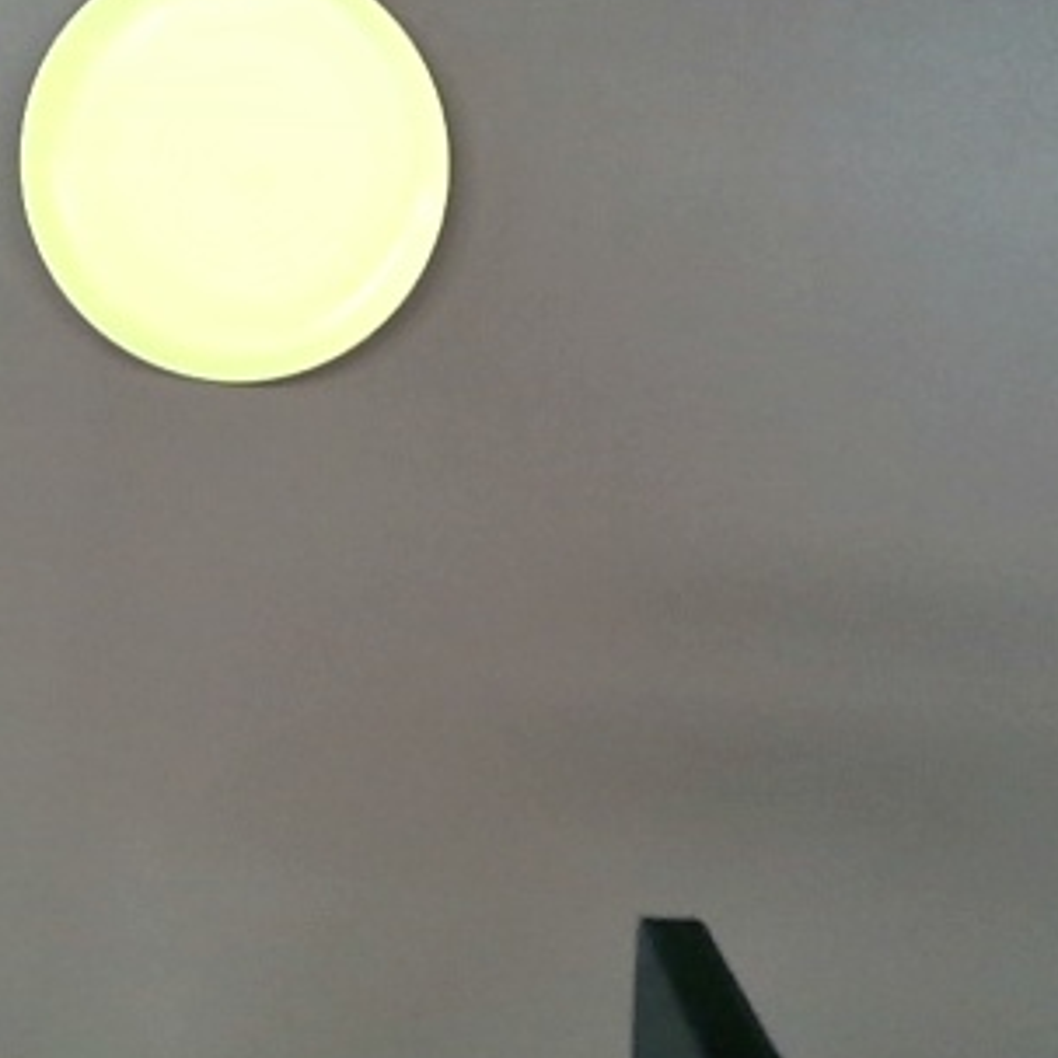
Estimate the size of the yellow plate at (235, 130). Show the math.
Real span ≈ 18.6 cm
Edges: (81, 9), (387, 315)
Apparent span = √((387 - 81)² + (315 - 9)²) = 433 px
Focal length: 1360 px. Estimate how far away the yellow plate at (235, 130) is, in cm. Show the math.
Distance from the camera = focal length · real span / apparent span = 1360 · 18.6 / 433 = 58.4 cm
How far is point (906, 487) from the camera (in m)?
0.623
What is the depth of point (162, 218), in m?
0.602
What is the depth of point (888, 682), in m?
0.642
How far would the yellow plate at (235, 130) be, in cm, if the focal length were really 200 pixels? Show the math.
Distance from the camera = focal length · real span / apparent span = 200 · 18.6 / 433 = 8.6 cm
